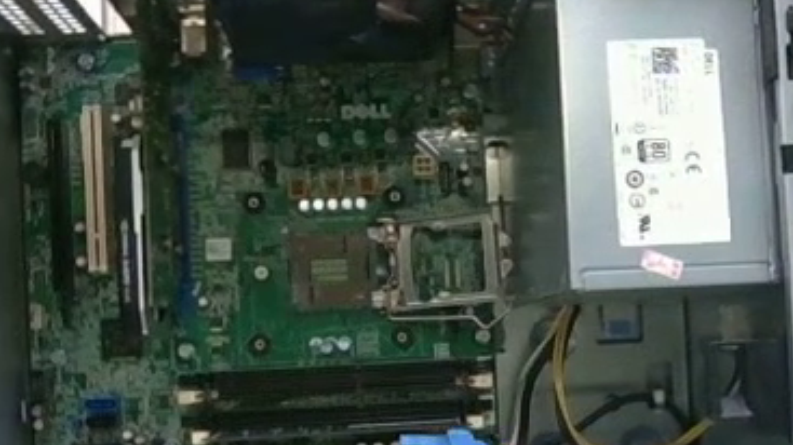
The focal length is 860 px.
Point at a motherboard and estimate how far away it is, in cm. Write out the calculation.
Pixel: (269, 247)
Endpoints: (27, 273), (505, 260)
Span in the image = √((505 − 27)² + (273 − 260)²) = 478 px
Real span ≈ 24.8 cm
Depth = focal length × real span / span in the image = 860 × 24.8 / 478 = 44.6 cm
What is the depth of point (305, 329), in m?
0.454
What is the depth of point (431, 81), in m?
0.459
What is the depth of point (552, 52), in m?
0.331
